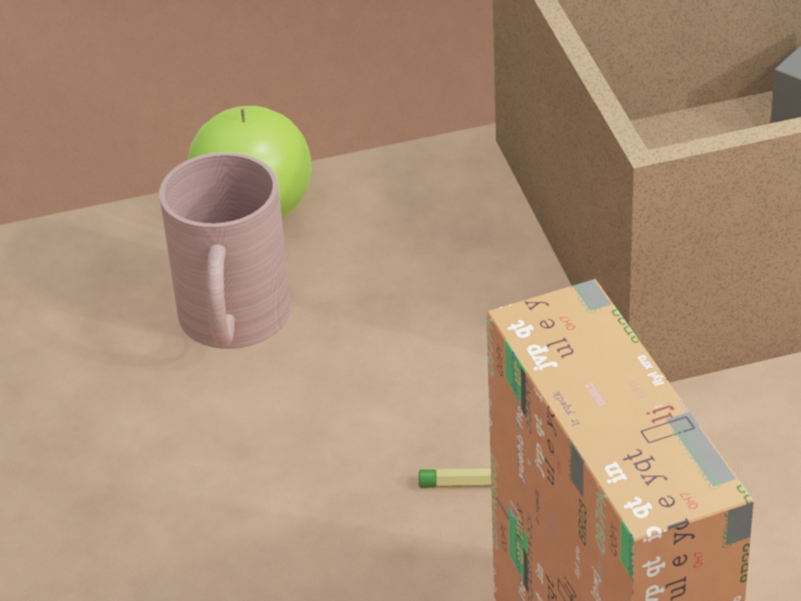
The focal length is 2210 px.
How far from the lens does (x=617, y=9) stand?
4.748 feet

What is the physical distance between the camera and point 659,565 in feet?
3.17

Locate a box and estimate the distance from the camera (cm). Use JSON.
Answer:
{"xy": [602, 465], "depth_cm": 98.3}

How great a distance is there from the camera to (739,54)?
1500 mm

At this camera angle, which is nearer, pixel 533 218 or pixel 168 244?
pixel 168 244

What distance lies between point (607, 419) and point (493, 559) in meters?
0.20

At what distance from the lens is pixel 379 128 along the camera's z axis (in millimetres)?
2976

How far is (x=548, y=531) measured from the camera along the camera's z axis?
1.07 metres

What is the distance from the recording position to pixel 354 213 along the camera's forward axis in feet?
4.78

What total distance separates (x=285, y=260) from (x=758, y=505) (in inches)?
12.88

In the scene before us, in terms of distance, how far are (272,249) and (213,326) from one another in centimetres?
6.4

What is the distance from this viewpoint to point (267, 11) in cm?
319.7

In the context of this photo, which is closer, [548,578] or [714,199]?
[548,578]

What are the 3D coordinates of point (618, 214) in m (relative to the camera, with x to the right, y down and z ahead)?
(0.124, -0.049, 1.253)

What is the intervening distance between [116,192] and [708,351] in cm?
168.8

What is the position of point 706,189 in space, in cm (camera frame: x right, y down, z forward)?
(17.0, -6.2, 123.0)

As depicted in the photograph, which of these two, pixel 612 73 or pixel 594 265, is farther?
pixel 612 73

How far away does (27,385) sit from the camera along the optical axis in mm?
1346
